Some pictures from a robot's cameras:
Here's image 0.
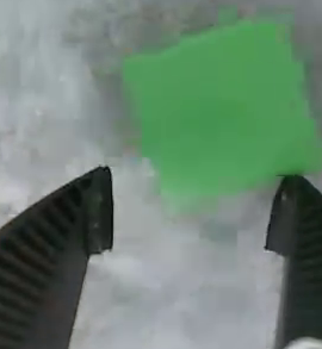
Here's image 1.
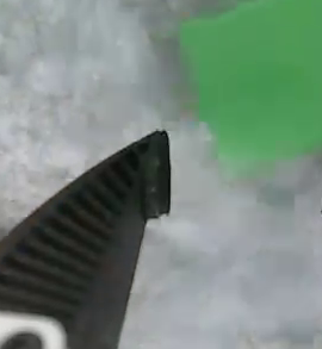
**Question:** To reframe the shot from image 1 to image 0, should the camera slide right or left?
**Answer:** Right

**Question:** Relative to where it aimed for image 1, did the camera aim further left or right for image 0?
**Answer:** Right

